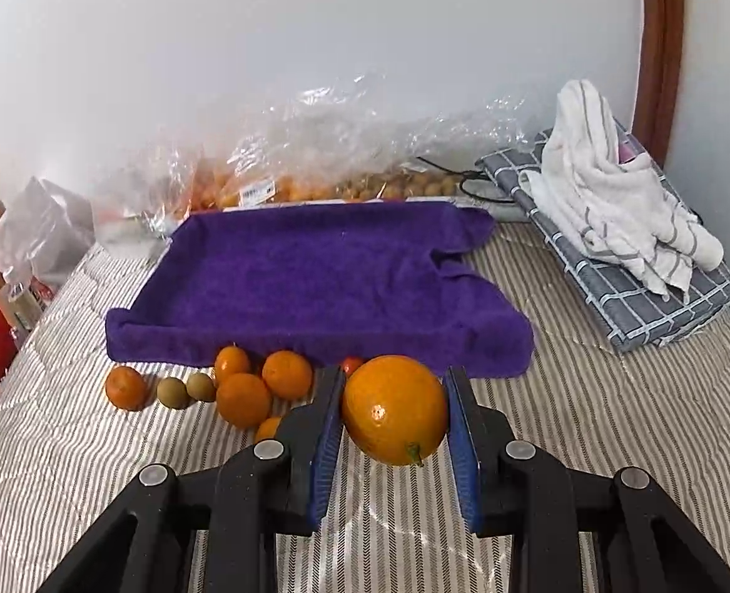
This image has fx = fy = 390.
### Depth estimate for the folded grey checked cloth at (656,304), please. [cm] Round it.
Around 29 centimeters.

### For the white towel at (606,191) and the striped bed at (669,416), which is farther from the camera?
The white towel is further.

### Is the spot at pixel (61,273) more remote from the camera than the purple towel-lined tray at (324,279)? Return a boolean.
true

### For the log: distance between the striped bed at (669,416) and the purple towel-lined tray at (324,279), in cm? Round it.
Close to 35 centimeters.

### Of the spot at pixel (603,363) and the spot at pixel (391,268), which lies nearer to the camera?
Closer: the spot at pixel (603,363)

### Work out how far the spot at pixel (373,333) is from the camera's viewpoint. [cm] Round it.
30 centimeters from the camera.

